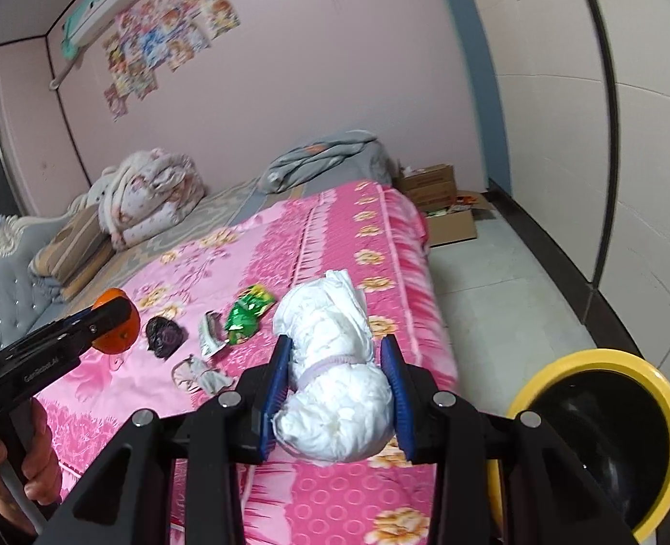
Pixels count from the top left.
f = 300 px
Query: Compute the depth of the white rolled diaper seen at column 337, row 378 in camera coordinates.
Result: About 91 millimetres.
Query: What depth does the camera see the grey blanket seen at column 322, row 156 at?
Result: About 1291 millimetres.
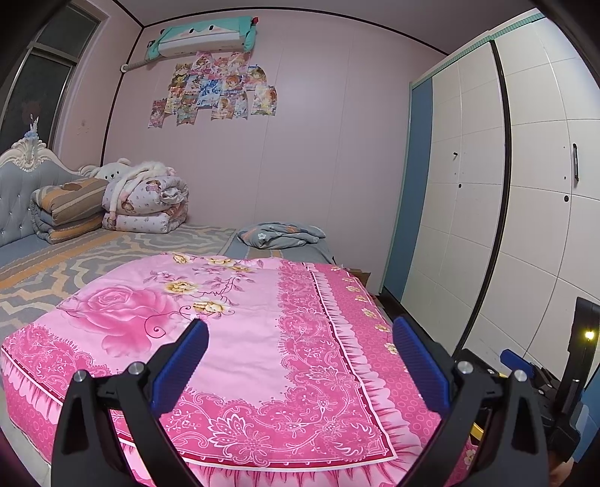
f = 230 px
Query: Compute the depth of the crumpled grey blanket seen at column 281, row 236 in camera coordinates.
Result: About 1425 millimetres.
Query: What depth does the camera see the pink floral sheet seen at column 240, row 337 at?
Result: About 454 millimetres.
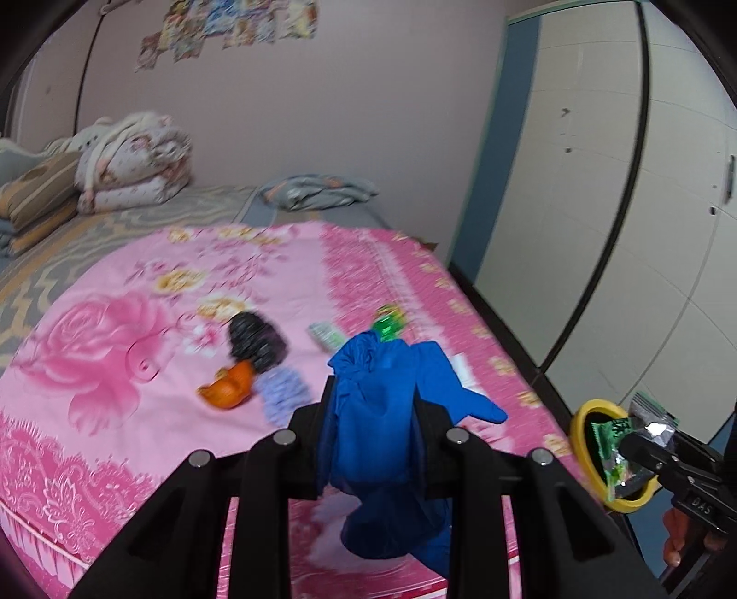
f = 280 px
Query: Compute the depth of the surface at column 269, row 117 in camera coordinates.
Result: About 1276 millimetres.
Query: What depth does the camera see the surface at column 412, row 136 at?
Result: About 1459 millimetres.
